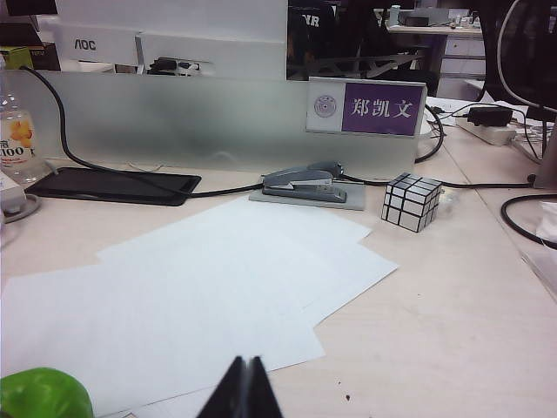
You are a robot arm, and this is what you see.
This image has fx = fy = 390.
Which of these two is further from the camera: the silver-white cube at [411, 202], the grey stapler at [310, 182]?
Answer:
The grey stapler
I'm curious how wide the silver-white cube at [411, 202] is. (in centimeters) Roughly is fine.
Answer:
Approximately 7 centimeters
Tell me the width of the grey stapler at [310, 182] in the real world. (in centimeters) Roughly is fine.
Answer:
Approximately 5 centimeters
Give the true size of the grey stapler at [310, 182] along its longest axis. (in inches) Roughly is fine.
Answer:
Approximately 4 inches
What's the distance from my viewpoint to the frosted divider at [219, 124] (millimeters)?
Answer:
Approximately 698 millimeters
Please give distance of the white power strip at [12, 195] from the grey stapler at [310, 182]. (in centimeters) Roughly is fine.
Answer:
Approximately 43 centimeters
